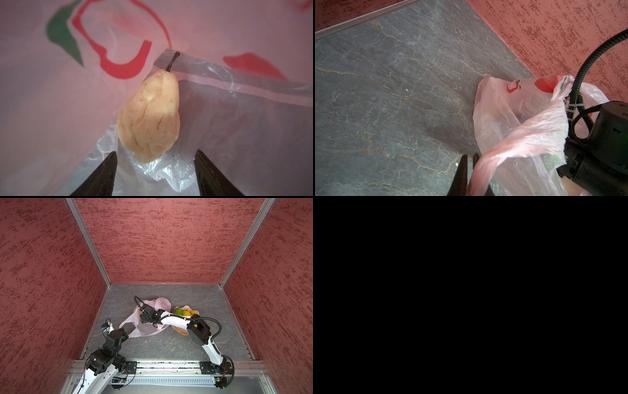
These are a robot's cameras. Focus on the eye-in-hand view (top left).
Does the extended centerline of the gripper come within 0.4 inches of the beige pear @ column 150, row 118? Return a boolean.
False
What depth does the camera see the beige pear @ column 150, row 118 at (inches)? Round it.
4 inches
